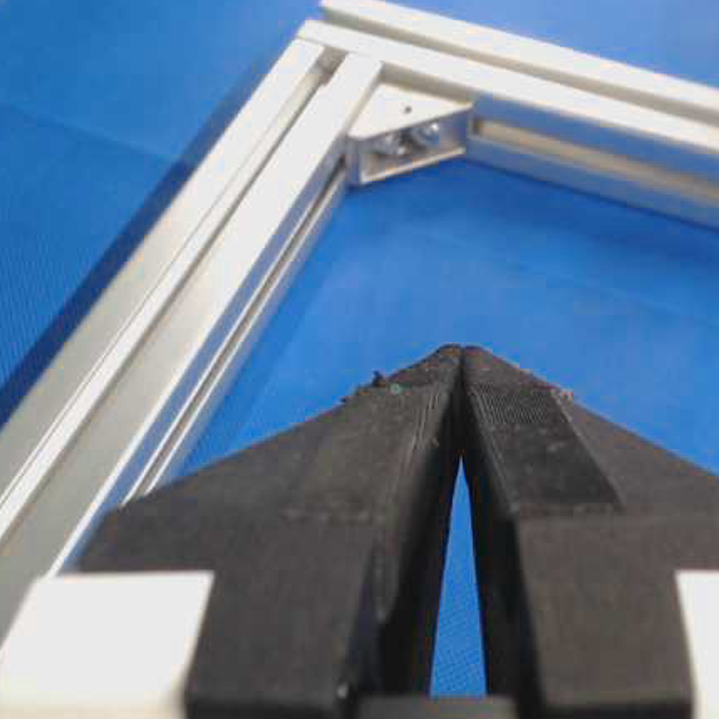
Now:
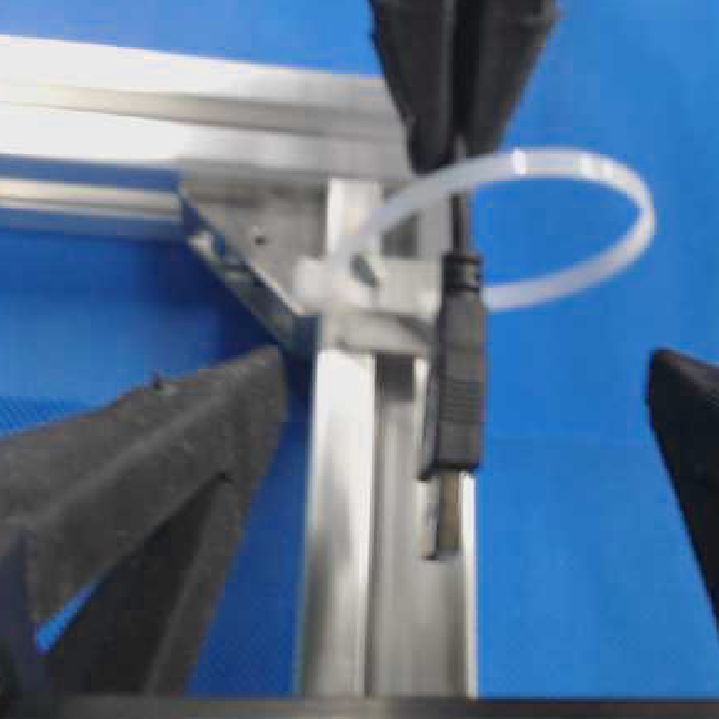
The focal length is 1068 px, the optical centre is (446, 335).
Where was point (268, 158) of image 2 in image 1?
out of view
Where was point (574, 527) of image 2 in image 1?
out of view
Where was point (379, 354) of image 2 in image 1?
out of view
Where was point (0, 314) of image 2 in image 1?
out of view
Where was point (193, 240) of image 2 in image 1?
out of view
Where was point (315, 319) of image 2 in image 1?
out of view
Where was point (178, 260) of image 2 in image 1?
out of view
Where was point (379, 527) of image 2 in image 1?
out of view
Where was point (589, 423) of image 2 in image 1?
out of view
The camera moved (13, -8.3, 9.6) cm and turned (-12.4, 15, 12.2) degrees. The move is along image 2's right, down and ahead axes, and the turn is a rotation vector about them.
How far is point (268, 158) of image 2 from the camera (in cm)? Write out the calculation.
In image 1: out of view, so can't triangulate
Depth ~ 21.7 cm
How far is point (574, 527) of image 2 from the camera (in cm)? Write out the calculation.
In image 1: out of view, so can't triangulate
Depth ~ 21.8 cm
